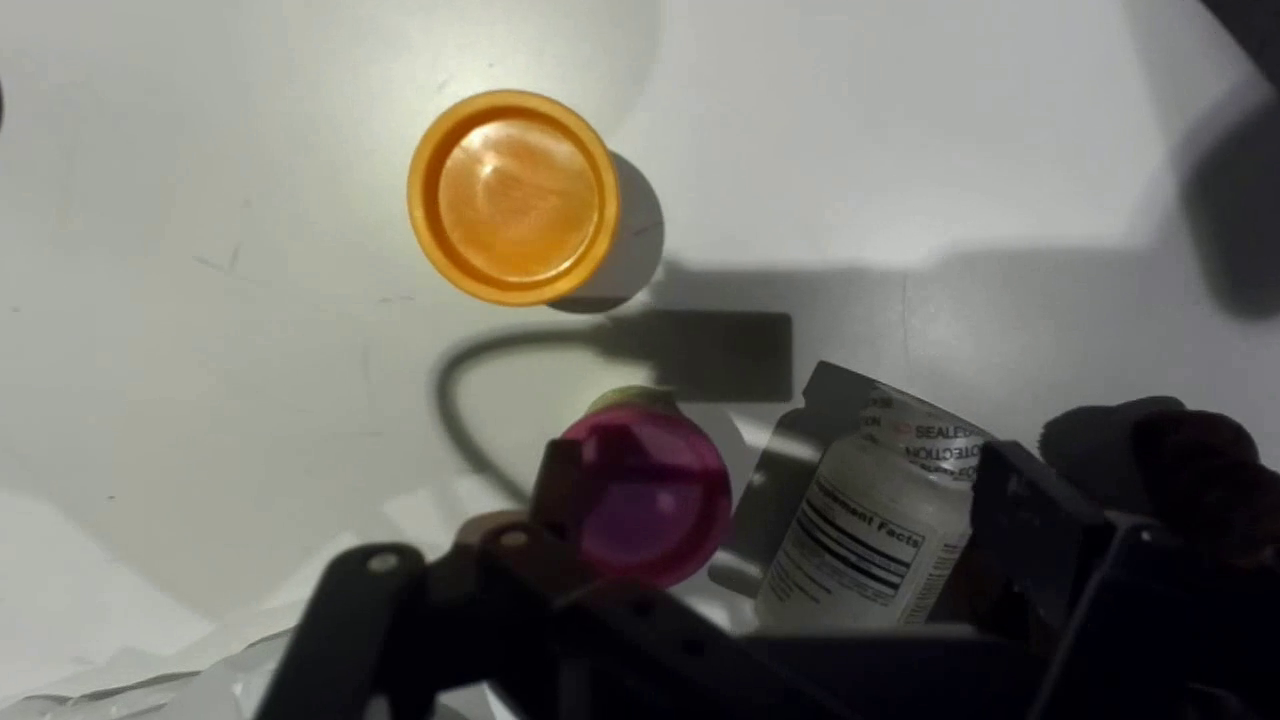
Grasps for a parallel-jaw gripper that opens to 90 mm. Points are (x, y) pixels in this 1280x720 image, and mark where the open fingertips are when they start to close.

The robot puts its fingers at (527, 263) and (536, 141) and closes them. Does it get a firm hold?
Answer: No

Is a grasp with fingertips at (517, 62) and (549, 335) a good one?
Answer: Yes

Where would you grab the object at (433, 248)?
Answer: [[516, 331], [548, 66]]

